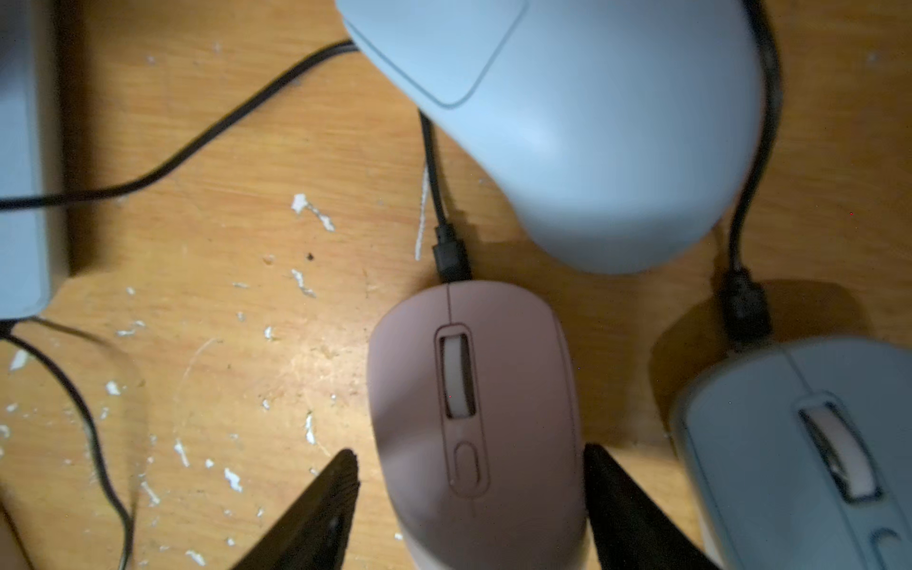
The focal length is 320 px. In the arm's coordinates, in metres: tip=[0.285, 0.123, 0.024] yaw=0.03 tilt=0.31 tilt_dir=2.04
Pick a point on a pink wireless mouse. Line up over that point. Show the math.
Pink wireless mouse: pixel (501, 527)
Spot straight below the gripper: (463, 464)
Gap right in the image ≈ 0.012 m
Gap up in the image ≈ 0.004 m
Image right, in the arm's axes = (cos(yaw), sin(yaw)) = (cos(0.03), sin(0.03)) = (1.000, 0.030)
Image up, in the arm's axes = (-sin(yaw), cos(yaw)) = (-0.030, 1.000)
Move = gap right × image right + gap up × image up = 0.012 × (1.000, 0.030) + 0.004 × (-0.030, 1.000) = (0.012, 0.004) m
Target = tip + move = (0.285, 0.123) + (0.012, 0.004) = (0.297, 0.127) m
Length of the move = √(0.012² + 0.004²) = 0.013 m
Lined up before moving (within 0.02 m)? 0.013 < 0.02, so yes
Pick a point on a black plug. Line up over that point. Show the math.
Black plug: pixel (742, 298)
Spot straight below the gripper: (463, 464)
Gap right in the image ≈ 0.074 m
Gap up in the image ≈ 0.048 m
Image right, in the arm's axes = (cos(yaw), sin(yaw)) = (cos(0.03), sin(0.03)) = (1.000, 0.030)
Image up, in the arm's axes = (-sin(yaw), cos(yaw)) = (-0.030, 1.000)
Move = gap right × image right + gap up × image up = 0.074 × (1.000, 0.030) + 0.048 × (-0.030, 1.000) = (0.073, 0.050) m
Target = tip + move = (0.285, 0.123) + (0.073, 0.050) = (0.358, 0.173) m
Length of the move = √(0.073² + 0.050²) = 0.088 m
Lined up before moving (within 0.02 m)? 0.088 ≥ 0.02, so no
